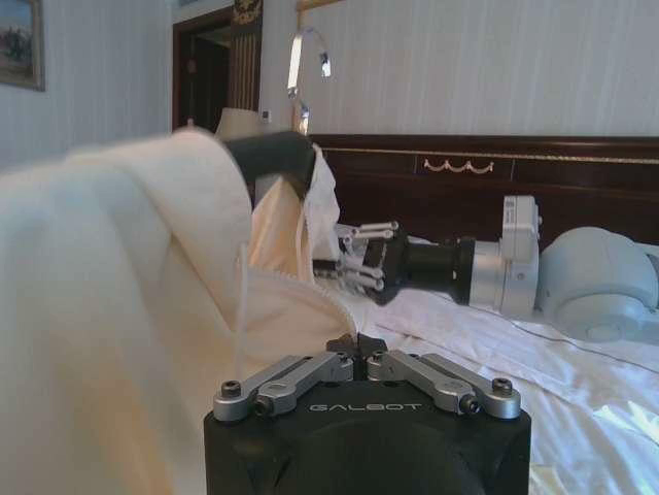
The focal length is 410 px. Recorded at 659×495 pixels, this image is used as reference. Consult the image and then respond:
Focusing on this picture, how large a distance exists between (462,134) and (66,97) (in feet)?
9.368

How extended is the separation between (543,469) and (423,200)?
1643 mm

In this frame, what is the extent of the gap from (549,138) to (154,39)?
10.538 ft

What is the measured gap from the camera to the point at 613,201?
5.169 feet

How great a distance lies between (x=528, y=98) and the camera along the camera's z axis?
1.770 meters

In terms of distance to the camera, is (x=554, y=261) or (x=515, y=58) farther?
(x=515, y=58)

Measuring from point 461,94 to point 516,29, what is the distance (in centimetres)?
33.7

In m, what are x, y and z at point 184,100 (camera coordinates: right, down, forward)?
(-1.291, -1.337, 3.542)

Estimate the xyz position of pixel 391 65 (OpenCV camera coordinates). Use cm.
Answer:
(32.1, -100.7, 217.3)

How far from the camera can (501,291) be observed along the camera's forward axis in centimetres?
37.2

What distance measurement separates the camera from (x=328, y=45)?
95.34 inches

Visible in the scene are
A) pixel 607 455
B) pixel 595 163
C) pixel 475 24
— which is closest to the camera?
pixel 607 455

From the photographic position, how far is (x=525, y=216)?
32.8 centimetres

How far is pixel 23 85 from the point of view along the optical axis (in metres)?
2.770

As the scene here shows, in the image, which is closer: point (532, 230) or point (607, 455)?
point (532, 230)

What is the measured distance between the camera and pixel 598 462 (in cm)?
59.2

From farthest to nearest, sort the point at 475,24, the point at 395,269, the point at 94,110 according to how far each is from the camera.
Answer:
the point at 94,110 > the point at 475,24 > the point at 395,269

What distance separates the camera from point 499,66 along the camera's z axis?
183.1 centimetres

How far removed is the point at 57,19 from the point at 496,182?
317.1cm

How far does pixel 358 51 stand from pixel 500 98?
886mm

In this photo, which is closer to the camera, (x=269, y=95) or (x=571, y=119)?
(x=571, y=119)

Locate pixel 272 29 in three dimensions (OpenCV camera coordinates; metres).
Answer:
(-0.402, -1.503, 2.713)

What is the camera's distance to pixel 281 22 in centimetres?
265.2
